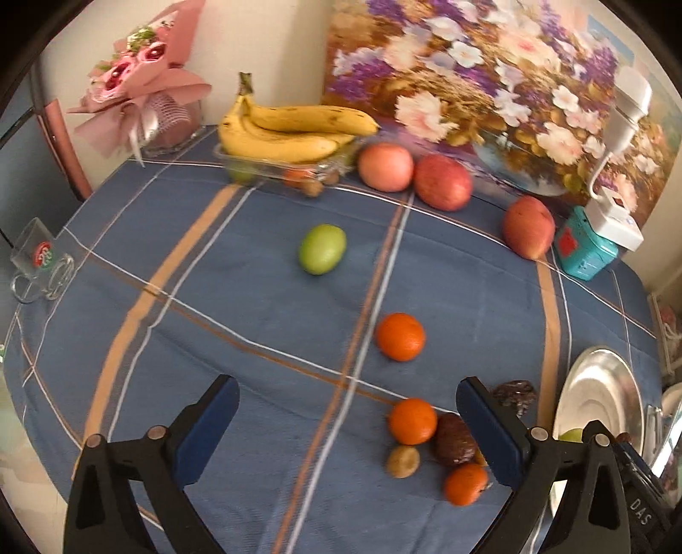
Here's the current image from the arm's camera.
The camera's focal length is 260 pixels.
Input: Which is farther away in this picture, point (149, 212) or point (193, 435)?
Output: point (149, 212)
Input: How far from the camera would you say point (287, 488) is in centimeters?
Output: 15.7 centimeters
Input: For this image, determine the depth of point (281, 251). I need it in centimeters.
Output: 26.2 centimeters
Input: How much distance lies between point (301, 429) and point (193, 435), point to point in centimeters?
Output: 13.2 centimeters
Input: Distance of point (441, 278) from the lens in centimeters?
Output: 25.4 centimeters
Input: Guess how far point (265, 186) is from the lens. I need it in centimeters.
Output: 31.0 centimeters
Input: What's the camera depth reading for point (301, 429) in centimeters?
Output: 18.1 centimeters
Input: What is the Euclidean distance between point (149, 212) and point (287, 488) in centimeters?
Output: 38.7 centimeters
